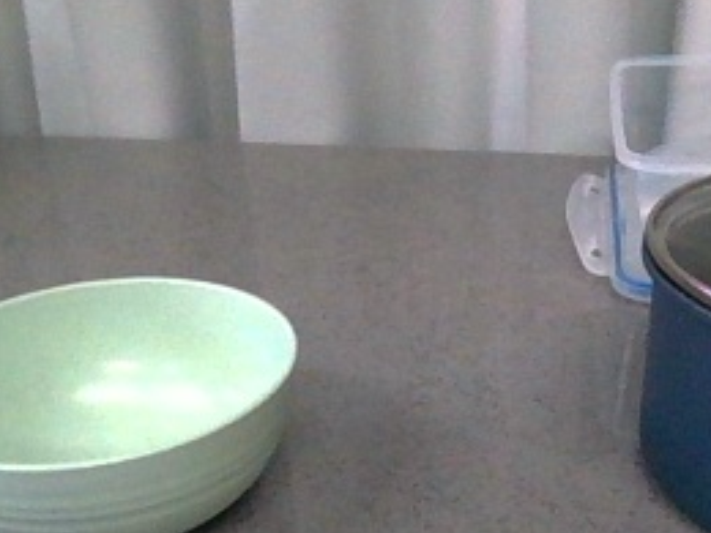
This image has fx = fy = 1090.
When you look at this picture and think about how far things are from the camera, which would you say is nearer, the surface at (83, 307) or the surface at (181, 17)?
the surface at (83, 307)
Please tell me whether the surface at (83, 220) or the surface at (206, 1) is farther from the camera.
the surface at (206, 1)
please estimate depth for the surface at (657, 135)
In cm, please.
73 cm
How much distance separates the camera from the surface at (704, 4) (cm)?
70 cm
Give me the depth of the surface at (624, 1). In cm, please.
72 cm
